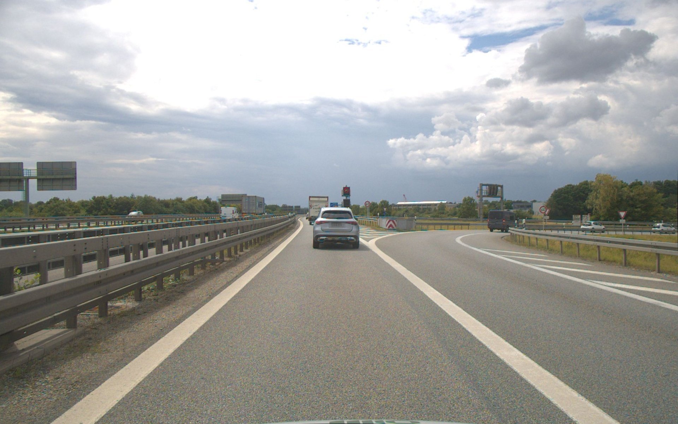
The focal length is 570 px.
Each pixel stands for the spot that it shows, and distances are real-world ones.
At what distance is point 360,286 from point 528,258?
359 inches

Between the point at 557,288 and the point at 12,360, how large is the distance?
31.6 feet

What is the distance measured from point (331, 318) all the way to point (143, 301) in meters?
3.92

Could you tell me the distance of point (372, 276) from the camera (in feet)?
43.7

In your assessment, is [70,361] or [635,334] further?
[635,334]

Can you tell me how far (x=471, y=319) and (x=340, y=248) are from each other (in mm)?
14625

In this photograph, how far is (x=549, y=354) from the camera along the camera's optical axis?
243 inches

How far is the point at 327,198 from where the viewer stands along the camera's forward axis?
63733 millimetres

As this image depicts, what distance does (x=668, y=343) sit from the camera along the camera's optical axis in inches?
262

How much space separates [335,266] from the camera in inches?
612

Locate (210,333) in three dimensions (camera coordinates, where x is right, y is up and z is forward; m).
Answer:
(-1.66, -1.47, 7.06)

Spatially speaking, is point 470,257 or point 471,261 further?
point 470,257

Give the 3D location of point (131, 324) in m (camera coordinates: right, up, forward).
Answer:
(-2.92, -1.52, 7.81)

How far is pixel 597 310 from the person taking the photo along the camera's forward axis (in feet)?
29.4

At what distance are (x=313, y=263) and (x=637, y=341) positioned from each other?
10724mm

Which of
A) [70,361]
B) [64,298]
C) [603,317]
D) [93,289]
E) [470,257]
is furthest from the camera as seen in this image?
[470,257]

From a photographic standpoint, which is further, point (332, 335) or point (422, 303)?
point (422, 303)

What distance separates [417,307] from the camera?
8955 millimetres

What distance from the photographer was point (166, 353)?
611 cm

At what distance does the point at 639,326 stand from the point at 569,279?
17.8ft

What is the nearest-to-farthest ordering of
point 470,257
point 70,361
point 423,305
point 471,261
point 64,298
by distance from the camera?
point 70,361, point 64,298, point 423,305, point 471,261, point 470,257

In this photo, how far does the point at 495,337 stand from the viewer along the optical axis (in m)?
6.93

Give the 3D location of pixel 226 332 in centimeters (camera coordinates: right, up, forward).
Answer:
(-148, -147, 713)
